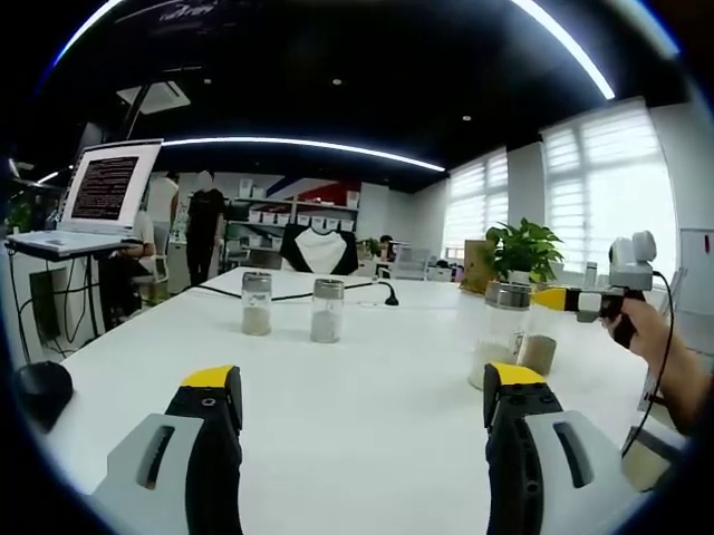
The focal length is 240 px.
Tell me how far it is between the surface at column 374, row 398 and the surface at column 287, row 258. 1.120m.
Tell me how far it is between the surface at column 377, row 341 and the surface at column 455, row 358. 0.121m.
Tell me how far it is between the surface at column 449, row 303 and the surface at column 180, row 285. 3.295m.
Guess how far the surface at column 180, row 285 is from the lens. 2.458m.
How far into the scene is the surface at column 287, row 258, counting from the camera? 1.217m.
